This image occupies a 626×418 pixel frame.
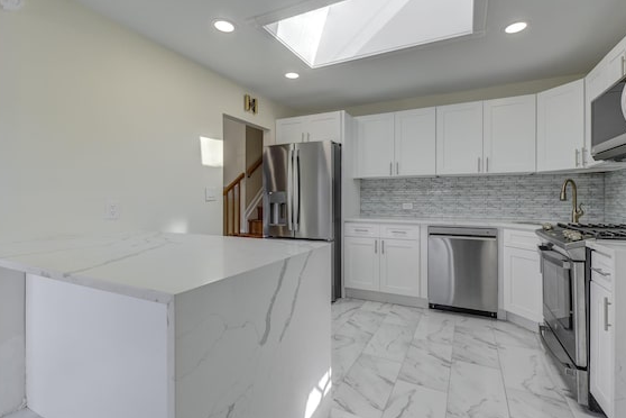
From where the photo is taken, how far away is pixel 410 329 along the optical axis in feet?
8.95

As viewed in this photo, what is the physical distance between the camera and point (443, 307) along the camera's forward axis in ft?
10.4

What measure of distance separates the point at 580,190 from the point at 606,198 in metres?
0.21

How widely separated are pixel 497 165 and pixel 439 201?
0.77m

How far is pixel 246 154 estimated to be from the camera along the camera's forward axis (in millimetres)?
5501

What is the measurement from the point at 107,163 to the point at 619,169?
13.3 feet

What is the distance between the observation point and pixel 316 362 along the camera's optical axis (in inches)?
57.9

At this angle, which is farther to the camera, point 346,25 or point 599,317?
point 346,25

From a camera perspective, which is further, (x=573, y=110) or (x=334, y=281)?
(x=334, y=281)

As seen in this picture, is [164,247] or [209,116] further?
[209,116]

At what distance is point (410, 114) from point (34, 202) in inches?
133

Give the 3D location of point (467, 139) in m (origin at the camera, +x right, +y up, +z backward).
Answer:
(1.67, 0.75, -3.28)

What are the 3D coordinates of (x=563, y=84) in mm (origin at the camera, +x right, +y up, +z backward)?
(2383, 1179, -2832)

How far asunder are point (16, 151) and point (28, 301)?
2.63 ft

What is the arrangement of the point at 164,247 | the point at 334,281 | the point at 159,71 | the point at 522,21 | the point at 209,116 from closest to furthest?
the point at 164,247 < the point at 522,21 < the point at 159,71 < the point at 209,116 < the point at 334,281

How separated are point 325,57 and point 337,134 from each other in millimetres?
930

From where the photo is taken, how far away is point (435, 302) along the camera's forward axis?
3179 millimetres

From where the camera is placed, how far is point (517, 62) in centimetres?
275

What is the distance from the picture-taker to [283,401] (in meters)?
1.24

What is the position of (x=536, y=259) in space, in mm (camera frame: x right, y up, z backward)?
(1912, -423, -2589)

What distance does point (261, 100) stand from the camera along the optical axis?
373 cm

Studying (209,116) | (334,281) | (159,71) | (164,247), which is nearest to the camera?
(164,247)

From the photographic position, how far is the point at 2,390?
1.68 m
